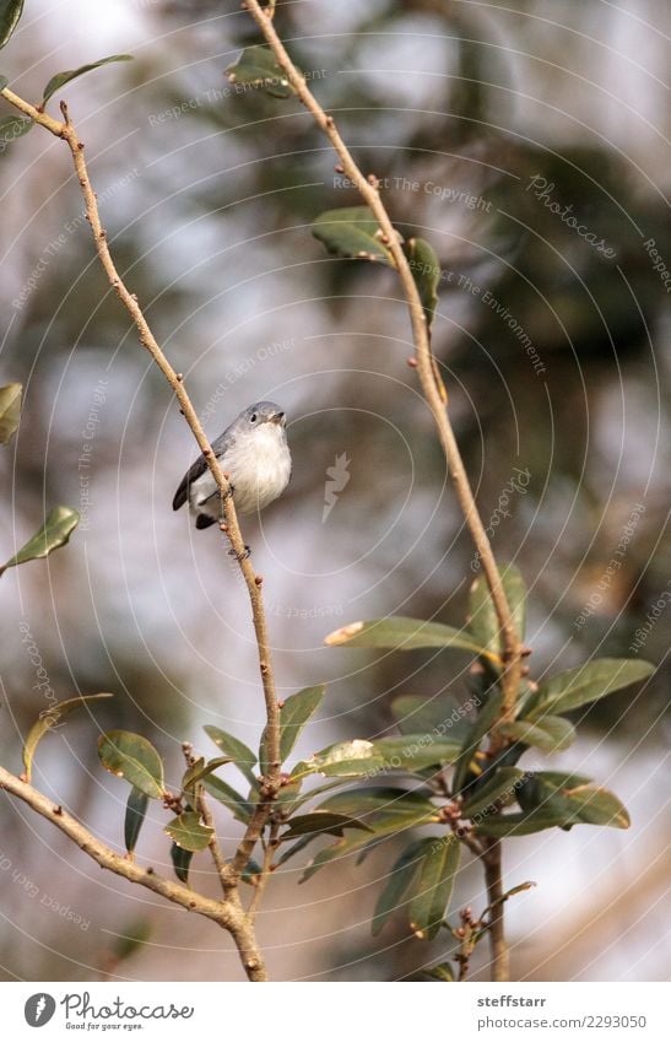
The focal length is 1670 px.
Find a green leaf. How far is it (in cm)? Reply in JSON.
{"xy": [405, 636], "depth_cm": 80.3}
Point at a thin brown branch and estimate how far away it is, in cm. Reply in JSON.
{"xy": [496, 910], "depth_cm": 76.3}
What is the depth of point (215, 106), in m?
1.106
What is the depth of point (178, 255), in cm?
106.5
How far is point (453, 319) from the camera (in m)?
1.059
